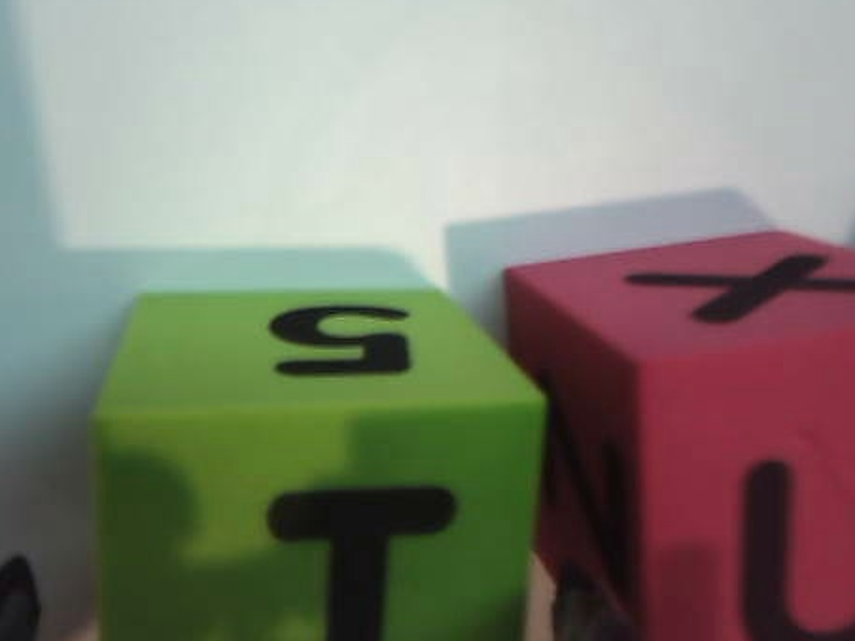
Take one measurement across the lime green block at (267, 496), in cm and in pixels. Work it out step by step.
Real size ≈ 4.8 cm
Edges: (97, 496), (534, 496)
Size in the image = 534 − 97 = 437 px
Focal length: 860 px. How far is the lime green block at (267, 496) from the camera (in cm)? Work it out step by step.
Distance = focal length × real size ÷ size in the image = 860 × 4.8 ÷ 437 = 9.4 cm
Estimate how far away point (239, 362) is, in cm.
10.5
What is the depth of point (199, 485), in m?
0.092
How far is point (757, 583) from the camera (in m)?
0.108
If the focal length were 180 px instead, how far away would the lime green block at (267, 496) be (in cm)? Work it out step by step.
Distance = focal length × real size ÷ size in the image = 180 × 4.8 ÷ 437 = 2.0 cm
